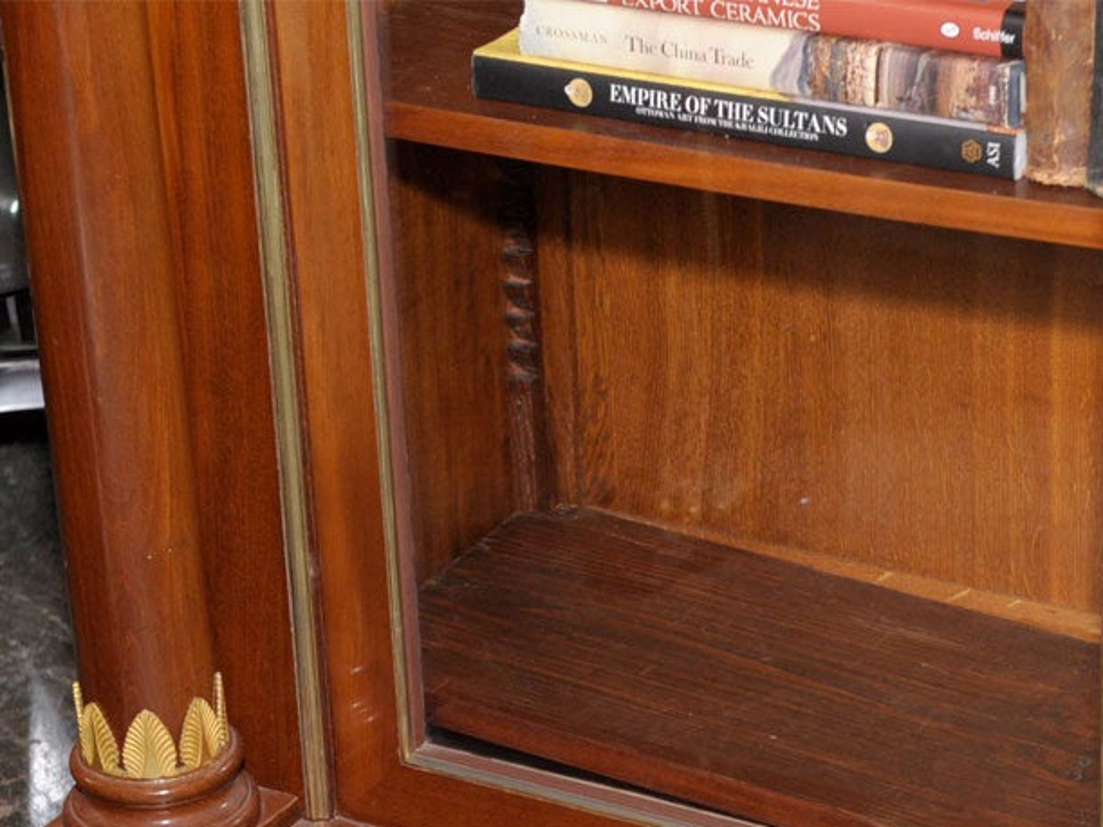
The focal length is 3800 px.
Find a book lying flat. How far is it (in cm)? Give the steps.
Location: (744, 116)
Edges: (473, 73), (1020, 159)
Span in the image = sqrt((1020 - 473)**2 + (159 - 73)**2) = 554 px
Actual span ~ 24.6 cm
Distance = focal length * actual span / span in the image = 3800 * 24.6 / 554 = 168.7 cm
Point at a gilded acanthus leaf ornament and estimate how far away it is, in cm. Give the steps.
Location: (154, 739)
Edges: (80, 744), (228, 730)
Span in the image = sqrt((228 - 80)**2 + (744 - 730)**2) = 149 px
Actual span ~ 7.4 cm
Distance = focal length * actual span / span in the image = 3800 * 7.4 / 149 = 188.7 cm
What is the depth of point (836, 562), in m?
1.75
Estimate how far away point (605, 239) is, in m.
1.75
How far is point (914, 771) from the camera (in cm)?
177.5
